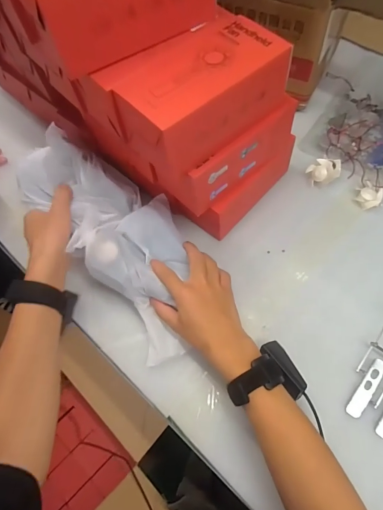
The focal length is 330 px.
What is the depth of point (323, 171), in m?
0.525
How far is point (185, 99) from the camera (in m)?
0.347
